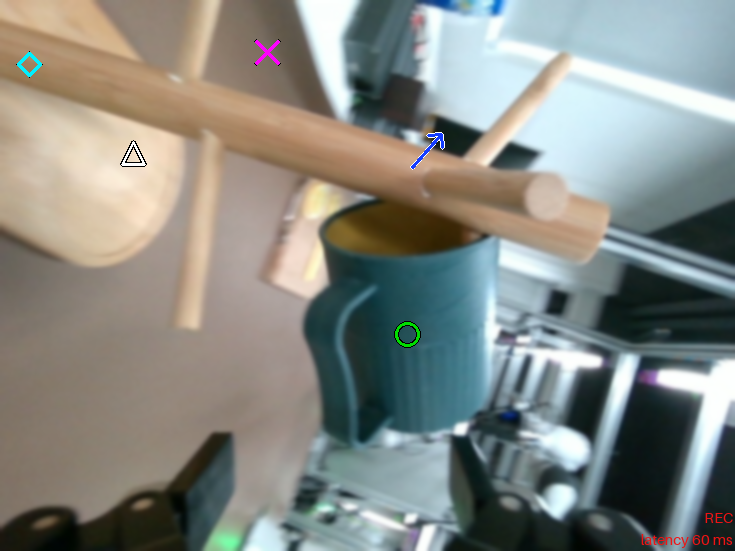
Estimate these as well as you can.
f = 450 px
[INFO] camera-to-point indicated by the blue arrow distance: 125.5 centimeters
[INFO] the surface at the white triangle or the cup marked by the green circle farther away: the surface at the white triangle
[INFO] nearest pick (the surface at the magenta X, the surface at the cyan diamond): the surface at the cyan diamond
